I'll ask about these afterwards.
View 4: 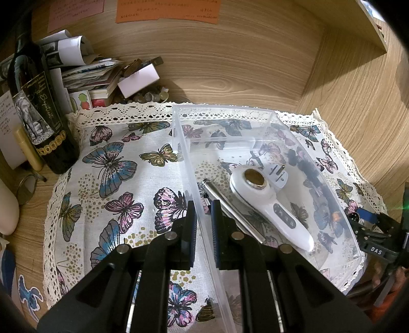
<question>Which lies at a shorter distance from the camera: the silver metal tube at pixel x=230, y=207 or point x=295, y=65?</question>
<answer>The silver metal tube at pixel x=230, y=207.</answer>
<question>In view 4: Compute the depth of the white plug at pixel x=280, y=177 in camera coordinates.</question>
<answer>20.1 cm.</answer>
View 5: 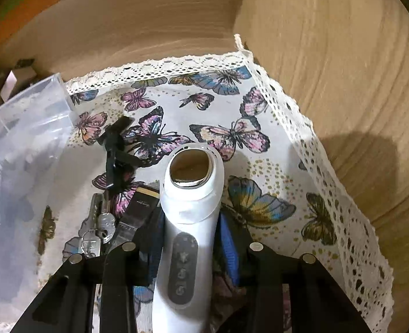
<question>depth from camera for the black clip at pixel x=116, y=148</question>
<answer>14.8 cm.</answer>
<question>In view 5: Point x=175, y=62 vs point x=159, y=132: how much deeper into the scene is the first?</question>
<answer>6.2 cm.</answer>
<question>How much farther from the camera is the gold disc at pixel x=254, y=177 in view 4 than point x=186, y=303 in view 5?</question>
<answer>10.6 cm.</answer>
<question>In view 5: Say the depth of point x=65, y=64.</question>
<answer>24.3 cm.</answer>
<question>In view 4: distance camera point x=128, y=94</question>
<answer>23.4 cm.</answer>
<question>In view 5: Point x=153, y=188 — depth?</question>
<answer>13.8 cm.</answer>
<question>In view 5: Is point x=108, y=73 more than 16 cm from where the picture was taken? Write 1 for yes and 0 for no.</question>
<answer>1</answer>
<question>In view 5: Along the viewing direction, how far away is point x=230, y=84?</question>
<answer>22.4 cm.</answer>
